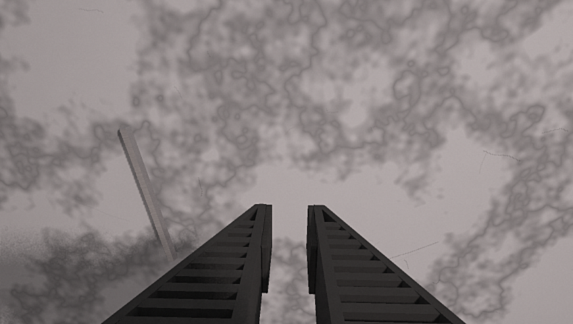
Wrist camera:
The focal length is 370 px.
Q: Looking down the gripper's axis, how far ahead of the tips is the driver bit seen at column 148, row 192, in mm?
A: 79mm ahead.
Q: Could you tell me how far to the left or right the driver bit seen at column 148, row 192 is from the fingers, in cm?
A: Just about 7.3cm left.
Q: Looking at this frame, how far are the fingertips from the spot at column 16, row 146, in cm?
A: About 16.2cm.
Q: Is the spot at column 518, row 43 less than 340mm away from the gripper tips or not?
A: Yes
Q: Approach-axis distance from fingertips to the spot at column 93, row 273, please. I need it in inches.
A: Around 3.2in to go.
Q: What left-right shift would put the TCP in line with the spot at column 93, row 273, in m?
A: Looks like 0.114m left.
